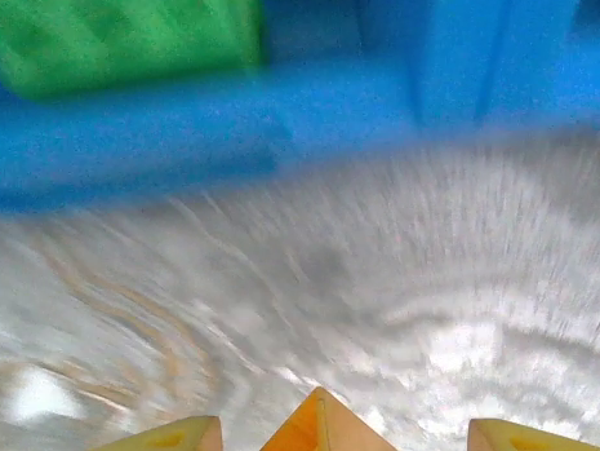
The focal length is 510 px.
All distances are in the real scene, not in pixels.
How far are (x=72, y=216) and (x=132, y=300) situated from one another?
0.032m

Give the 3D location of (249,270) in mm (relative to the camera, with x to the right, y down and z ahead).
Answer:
(-15, 14, 159)

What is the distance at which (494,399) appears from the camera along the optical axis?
15.4 centimetres

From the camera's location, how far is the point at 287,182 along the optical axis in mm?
160

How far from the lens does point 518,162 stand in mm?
157

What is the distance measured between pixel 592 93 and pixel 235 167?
0.079m

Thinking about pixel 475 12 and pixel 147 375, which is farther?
pixel 147 375

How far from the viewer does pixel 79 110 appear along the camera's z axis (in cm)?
10.7

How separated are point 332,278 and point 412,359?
0.118 ft

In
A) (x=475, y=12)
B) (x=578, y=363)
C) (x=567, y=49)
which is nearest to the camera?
(x=475, y=12)

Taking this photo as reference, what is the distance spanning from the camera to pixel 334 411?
9.2 cm

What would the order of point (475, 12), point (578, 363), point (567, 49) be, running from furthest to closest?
point (578, 363)
point (567, 49)
point (475, 12)

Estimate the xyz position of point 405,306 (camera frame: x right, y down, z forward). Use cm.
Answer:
(3.3, 2.6, 15.6)

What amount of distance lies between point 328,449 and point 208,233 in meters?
0.099

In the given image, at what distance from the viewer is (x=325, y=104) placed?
0.103 metres

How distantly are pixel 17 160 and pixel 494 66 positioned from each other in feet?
0.310

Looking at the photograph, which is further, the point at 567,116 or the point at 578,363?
the point at 578,363

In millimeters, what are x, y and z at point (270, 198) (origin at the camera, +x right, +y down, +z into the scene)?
(-9, -8, 160)

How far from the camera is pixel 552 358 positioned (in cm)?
15.3

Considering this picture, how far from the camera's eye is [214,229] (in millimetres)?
160

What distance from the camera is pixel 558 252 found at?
155mm

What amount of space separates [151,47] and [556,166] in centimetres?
12.3

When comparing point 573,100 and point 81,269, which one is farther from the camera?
point 81,269
